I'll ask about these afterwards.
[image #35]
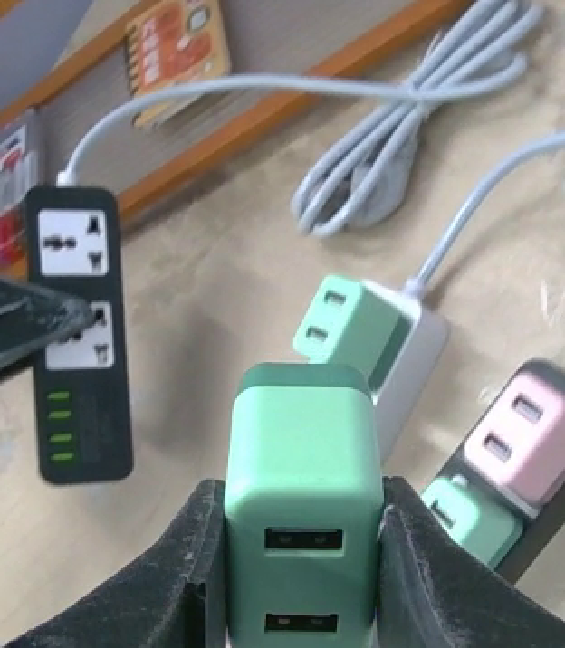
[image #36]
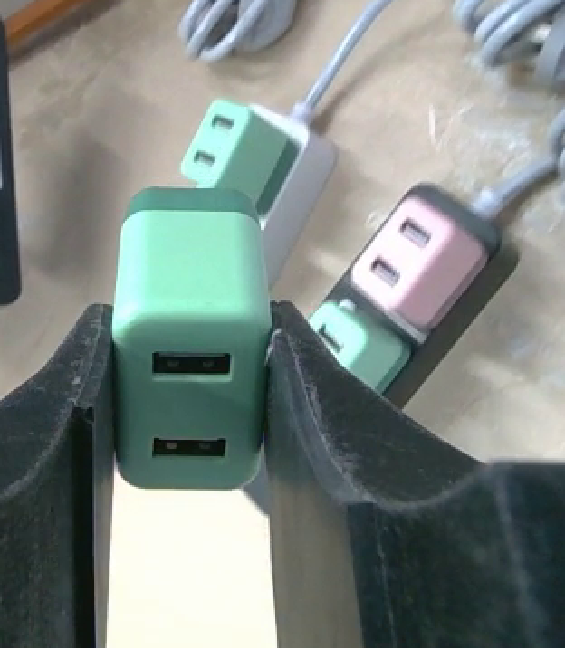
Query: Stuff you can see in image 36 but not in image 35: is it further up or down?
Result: Down.
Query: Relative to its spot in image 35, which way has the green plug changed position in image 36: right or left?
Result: Left.
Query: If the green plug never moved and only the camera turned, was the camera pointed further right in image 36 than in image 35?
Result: Yes.
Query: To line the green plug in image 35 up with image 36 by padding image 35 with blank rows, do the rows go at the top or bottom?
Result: Bottom.
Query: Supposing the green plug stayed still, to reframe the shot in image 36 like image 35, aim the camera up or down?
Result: Up.
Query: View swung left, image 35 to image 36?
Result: No.
